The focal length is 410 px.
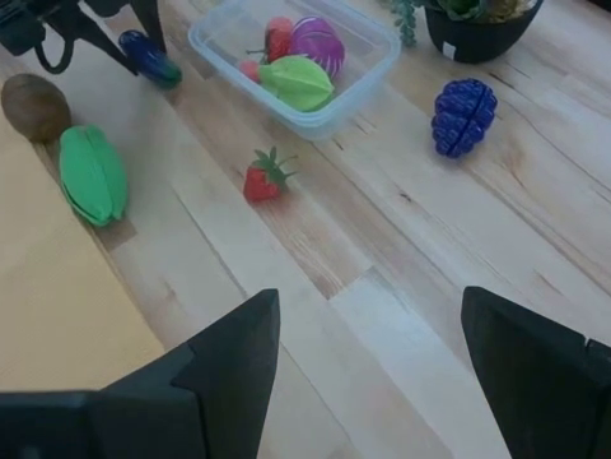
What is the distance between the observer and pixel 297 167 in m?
0.36

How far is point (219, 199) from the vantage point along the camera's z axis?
0.36m

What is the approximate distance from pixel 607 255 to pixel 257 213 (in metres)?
0.27

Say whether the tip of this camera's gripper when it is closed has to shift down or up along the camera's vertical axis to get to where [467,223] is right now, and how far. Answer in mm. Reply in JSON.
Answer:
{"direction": "up", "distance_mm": 23}

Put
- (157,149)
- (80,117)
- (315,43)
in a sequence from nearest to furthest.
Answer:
(315,43)
(157,149)
(80,117)

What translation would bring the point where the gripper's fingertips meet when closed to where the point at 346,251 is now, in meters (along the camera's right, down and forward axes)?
(0.014, -0.002, 0.209)

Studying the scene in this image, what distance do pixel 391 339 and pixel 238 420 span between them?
225mm

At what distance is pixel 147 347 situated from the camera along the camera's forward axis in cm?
29.3

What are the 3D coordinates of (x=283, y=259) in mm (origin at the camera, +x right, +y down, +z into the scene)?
(-17, 23, 323)

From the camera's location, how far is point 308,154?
36.4 cm

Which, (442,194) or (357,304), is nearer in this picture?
(357,304)

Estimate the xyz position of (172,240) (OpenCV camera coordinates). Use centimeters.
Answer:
(-10.8, 0.9, 34.4)

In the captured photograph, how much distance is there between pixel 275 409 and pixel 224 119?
26.2cm

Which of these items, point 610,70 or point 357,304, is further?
point 610,70

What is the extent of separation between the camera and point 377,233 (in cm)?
32.1

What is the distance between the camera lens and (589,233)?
0.29 meters

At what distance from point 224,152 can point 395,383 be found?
0.795 feet

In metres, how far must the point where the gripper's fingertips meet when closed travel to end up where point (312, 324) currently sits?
0.19

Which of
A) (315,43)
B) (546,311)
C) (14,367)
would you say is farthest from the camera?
(315,43)

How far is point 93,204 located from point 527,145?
1.178 feet

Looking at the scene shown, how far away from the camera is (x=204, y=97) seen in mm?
415

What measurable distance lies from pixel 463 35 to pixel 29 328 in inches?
16.36

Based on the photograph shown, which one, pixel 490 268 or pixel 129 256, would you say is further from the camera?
pixel 129 256

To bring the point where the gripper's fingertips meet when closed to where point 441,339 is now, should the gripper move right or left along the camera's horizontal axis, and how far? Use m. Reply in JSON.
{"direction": "right", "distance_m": 0.075}

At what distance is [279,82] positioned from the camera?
34.6 centimetres

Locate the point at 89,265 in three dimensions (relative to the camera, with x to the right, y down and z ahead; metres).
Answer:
(-0.167, 0.028, 0.330)

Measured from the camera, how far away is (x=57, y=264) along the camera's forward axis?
0.34 meters
